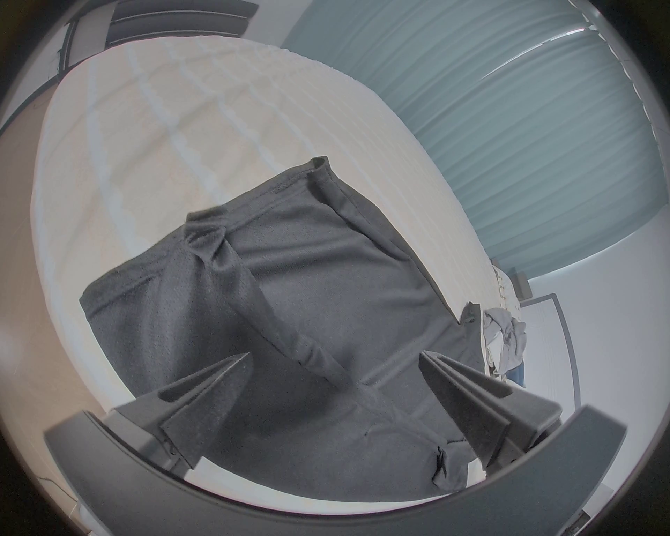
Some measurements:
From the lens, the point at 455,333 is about 30.1 cm away.
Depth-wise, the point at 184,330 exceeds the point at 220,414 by 3.1 cm.
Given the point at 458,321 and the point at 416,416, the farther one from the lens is the point at 458,321.
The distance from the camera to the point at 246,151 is 15.9 cm.
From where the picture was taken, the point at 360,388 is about 14.4 cm away.
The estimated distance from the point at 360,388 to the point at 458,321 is 30.9 cm.
